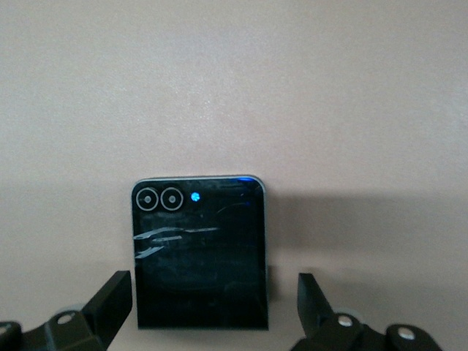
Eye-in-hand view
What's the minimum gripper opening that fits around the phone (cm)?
Approximately 7.0 cm.
